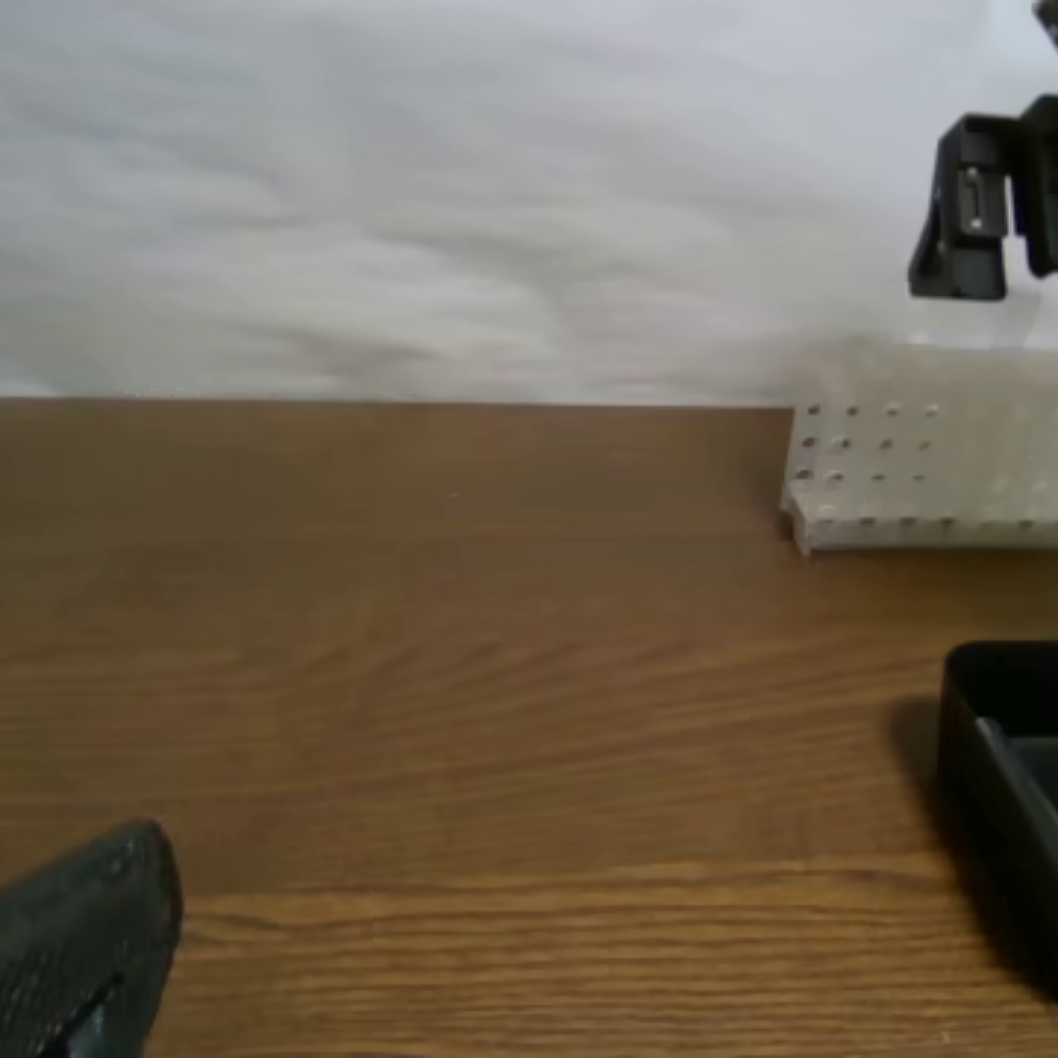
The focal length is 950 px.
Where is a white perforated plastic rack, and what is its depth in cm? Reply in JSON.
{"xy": [965, 445], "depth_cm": 47.6}
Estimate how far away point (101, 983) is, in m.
0.086
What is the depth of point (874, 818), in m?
0.336
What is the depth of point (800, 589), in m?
0.461
